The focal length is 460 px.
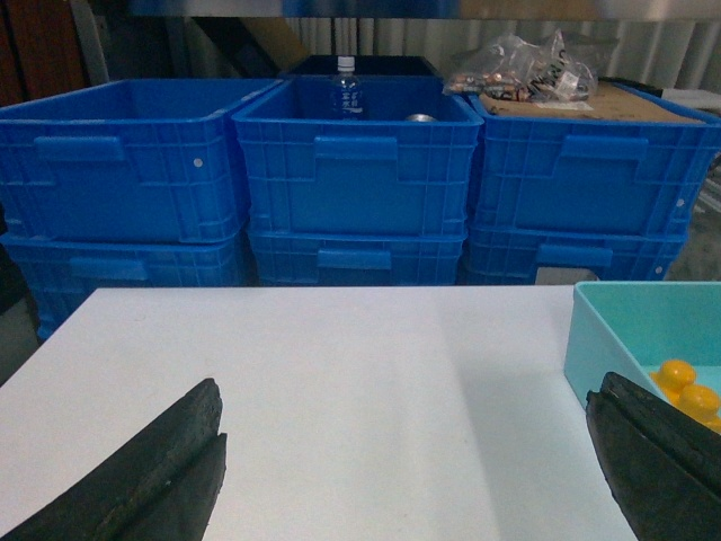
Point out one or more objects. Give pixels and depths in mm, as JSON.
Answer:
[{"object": "white table", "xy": [339, 384], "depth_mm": 456}]

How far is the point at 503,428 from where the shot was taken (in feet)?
1.333

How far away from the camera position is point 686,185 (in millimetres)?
614

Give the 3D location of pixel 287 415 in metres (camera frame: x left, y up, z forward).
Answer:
(0.077, -0.123, 0.420)

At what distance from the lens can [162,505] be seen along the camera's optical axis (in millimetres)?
76

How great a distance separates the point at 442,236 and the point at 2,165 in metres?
0.560

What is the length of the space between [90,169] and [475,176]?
501mm

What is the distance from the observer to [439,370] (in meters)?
0.475

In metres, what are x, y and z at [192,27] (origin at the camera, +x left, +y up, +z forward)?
(0.508, 0.723, 1.284)

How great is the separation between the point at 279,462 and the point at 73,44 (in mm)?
915

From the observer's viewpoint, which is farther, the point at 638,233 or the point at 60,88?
the point at 60,88

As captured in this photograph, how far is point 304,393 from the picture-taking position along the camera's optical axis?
44.4cm

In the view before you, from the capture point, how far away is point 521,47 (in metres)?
0.762

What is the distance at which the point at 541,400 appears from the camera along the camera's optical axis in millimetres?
436

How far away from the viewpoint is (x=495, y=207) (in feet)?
2.143

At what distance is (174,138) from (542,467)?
513 mm

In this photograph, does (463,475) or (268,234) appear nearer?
(463,475)

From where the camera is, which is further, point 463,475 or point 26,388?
point 26,388
